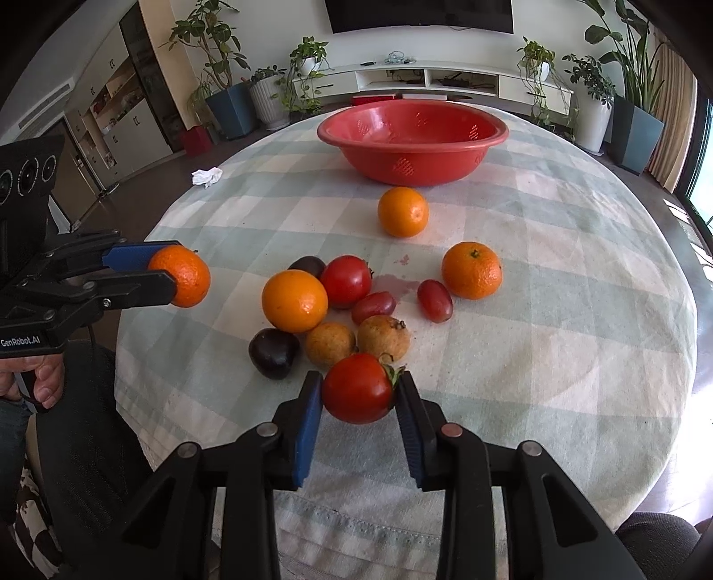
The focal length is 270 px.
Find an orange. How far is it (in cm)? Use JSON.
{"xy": [471, 271], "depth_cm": 14.6}
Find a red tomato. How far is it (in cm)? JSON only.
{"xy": [345, 279], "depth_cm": 15.9}
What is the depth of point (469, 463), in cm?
6.2
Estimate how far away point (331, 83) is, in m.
1.493
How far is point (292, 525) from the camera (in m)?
0.100
